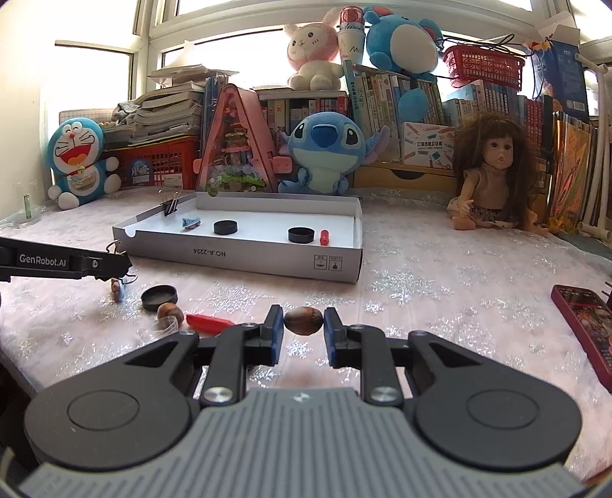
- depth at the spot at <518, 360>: 15cm
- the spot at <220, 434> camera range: 4cm
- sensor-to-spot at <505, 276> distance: 27cm
